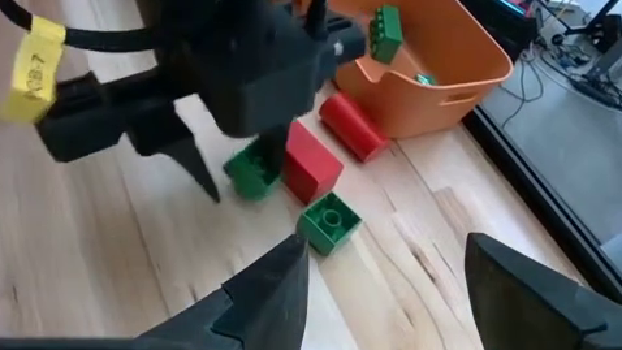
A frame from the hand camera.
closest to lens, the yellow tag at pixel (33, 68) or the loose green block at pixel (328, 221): the yellow tag
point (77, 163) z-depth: 29.1 centimetres
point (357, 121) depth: 35.2 centimetres
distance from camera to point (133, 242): 26.8 centimetres
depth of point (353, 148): 35.8 centimetres
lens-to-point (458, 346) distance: 28.2 centimetres
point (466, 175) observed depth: 39.0 centimetres
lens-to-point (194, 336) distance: 6.2 centimetres
